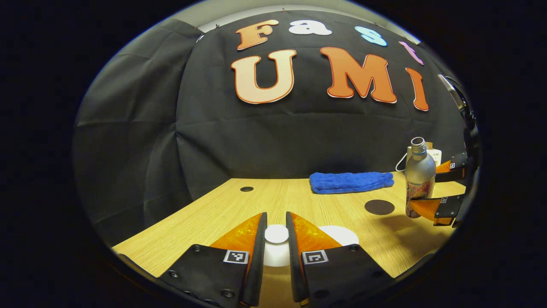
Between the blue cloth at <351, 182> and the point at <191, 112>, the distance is 0.81 metres.
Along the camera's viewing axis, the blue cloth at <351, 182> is 0.46 metres out.
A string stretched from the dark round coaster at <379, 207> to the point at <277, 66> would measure 0.73 metres.
